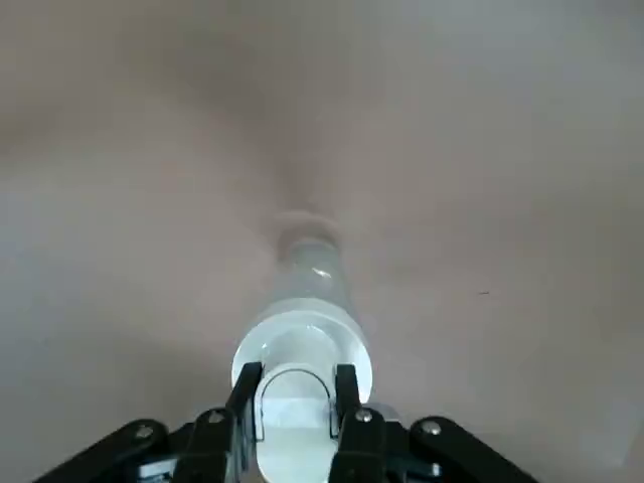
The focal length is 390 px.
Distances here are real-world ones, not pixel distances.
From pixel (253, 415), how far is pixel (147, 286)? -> Approximately 11.5 in.
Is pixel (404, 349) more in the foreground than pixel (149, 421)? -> no
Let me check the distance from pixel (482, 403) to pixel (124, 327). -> The distance is about 14.9 in.
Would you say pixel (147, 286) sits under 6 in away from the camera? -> no
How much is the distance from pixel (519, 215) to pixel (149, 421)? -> ~15.0 in
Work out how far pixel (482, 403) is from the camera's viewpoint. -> Somewhere near 16.2 in.
